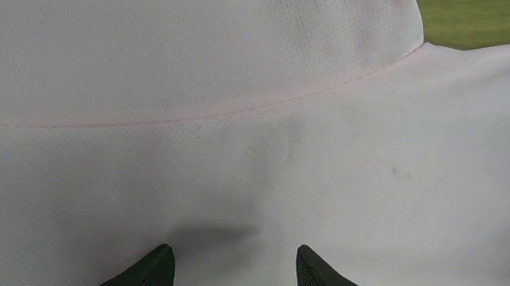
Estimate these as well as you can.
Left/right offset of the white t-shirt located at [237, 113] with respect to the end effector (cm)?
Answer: right: 0.2
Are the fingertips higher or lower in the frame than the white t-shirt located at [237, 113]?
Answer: lower
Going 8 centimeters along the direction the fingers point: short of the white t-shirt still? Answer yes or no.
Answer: no
